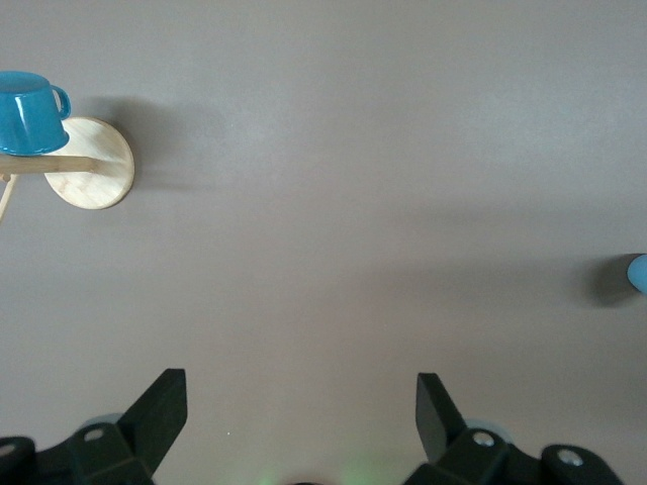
(1) Lateral offset direction of the cup at <32, 130> relative to the TCP: left or right?
Solution: left
(2) In gripper-forward terms, how far away is the cup at <32, 130> from the tips in millimetres?
Solution: 273 mm
